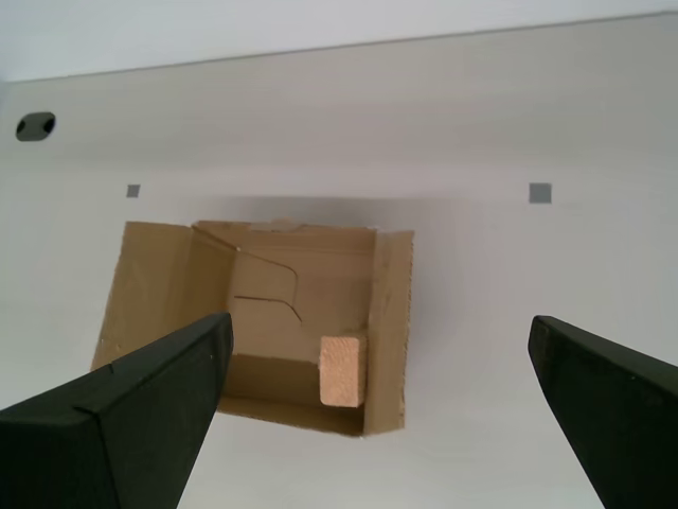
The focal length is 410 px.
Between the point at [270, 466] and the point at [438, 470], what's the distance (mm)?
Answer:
~202 millimeters
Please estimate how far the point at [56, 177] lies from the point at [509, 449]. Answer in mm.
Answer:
~829 millimeters
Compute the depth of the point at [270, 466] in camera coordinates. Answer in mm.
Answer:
~505 millimeters
